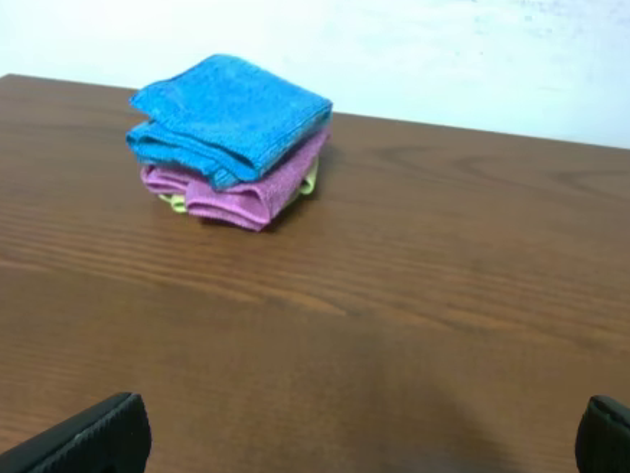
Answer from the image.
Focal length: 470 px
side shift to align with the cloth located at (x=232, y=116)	left by 0.103 m
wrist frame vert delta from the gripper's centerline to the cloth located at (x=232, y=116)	up by 0.006 m
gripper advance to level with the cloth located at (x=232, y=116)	0.316 m
